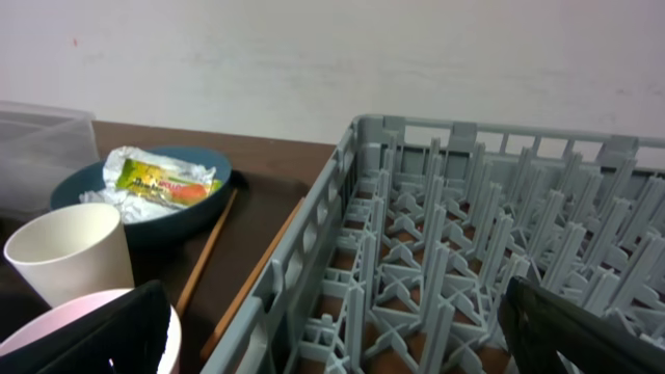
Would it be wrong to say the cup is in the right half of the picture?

yes

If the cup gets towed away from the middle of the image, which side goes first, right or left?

left

